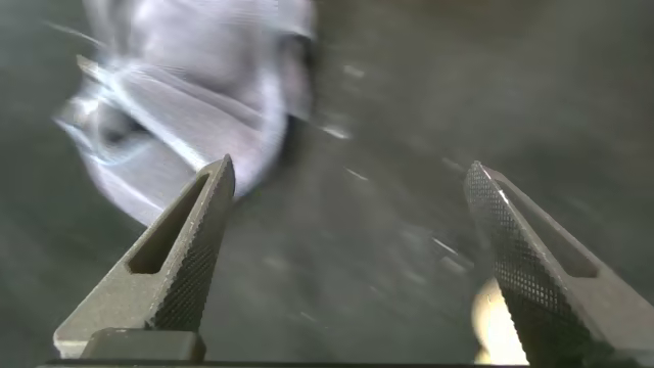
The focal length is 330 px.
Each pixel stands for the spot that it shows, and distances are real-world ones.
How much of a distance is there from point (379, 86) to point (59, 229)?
237mm

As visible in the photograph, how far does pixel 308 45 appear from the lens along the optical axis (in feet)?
0.63

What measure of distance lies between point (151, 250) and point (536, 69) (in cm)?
19.4

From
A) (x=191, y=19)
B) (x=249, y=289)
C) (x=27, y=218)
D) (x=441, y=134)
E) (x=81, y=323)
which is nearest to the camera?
(x=81, y=323)

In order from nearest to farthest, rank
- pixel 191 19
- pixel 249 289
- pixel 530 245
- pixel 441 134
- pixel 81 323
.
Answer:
1. pixel 81 323
2. pixel 530 245
3. pixel 191 19
4. pixel 441 134
5. pixel 249 289

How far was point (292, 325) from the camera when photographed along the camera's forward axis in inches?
8.11

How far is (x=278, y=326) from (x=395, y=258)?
0.281 feet

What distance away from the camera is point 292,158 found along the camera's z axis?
198mm

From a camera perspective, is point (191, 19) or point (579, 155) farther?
point (579, 155)

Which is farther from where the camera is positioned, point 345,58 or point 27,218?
point 27,218

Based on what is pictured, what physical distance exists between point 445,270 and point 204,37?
169 mm

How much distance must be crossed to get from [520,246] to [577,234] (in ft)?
0.37

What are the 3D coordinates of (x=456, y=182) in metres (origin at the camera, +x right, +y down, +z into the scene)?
(0.073, -0.003, 0.183)

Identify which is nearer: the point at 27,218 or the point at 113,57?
the point at 113,57

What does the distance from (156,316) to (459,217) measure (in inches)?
6.31

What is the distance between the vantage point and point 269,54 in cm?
16.0

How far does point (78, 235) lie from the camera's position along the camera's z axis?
0.746ft

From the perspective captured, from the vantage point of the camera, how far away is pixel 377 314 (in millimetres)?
196

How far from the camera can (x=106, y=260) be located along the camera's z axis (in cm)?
22.5

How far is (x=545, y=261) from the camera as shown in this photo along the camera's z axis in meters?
0.08

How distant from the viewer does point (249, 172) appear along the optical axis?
0.526 ft

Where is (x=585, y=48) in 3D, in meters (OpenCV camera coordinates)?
(0.132, -0.070, 0.167)

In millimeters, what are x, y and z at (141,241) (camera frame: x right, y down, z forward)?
(-46, 14, 82)
